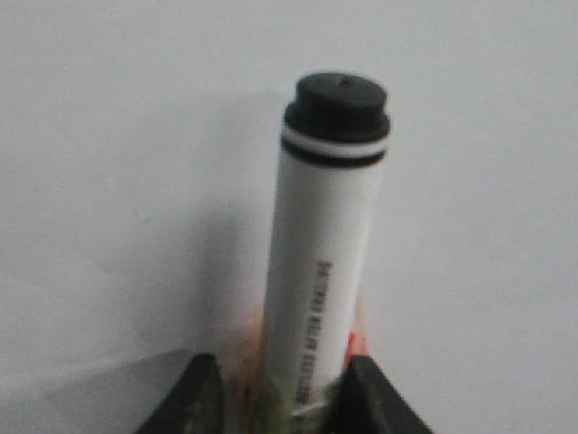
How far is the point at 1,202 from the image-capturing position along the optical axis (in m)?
0.10

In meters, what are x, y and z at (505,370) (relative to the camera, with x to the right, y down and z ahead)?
(0.060, 0.042, 0.178)

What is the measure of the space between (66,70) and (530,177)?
0.322 feet

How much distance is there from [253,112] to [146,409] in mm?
66

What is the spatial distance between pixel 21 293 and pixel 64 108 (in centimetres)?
3.3

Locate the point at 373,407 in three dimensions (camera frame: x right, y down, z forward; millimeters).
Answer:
(12, 27, 92)

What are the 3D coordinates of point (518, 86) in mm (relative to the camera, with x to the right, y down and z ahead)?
(45, -26, 127)

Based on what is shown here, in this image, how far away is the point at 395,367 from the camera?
0.16 m

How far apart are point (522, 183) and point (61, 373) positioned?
0.10 metres

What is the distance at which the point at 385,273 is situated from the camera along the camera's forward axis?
13.9cm

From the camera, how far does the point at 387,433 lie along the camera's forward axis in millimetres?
86

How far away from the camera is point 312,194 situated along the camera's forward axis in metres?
0.09

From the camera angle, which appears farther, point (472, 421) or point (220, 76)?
point (472, 421)

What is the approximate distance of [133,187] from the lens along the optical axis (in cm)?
10.5

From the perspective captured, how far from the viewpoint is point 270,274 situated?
0.344 feet

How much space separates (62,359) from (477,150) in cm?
9.0

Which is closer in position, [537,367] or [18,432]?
[18,432]

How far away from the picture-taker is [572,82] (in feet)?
0.44

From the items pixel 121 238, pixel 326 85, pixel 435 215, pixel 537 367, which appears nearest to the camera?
pixel 326 85

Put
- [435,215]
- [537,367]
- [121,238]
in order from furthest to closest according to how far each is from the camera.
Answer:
[537,367] > [435,215] > [121,238]

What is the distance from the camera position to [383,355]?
0.15 metres

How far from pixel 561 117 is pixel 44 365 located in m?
0.11

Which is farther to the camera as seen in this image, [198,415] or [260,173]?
[260,173]
